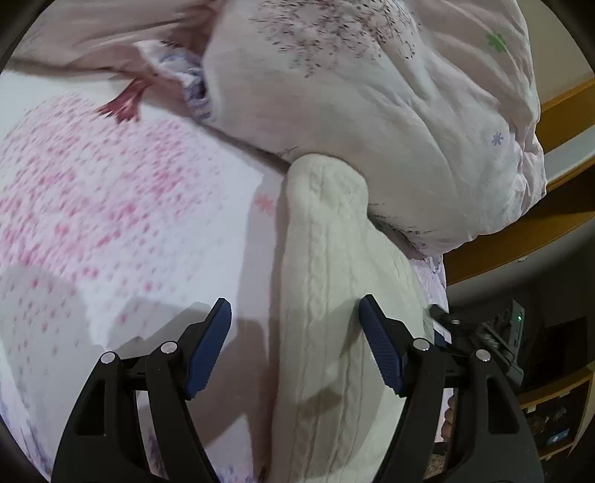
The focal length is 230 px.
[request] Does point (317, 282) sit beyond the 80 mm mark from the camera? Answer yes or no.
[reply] yes
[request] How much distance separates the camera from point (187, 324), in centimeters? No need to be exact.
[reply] 11 cm
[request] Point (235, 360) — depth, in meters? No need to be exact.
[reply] 0.12 m
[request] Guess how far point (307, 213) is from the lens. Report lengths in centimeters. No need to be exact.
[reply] 15 cm
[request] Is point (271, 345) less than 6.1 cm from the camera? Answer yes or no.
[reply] no
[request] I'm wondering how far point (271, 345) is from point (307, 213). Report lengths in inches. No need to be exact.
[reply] 3 in
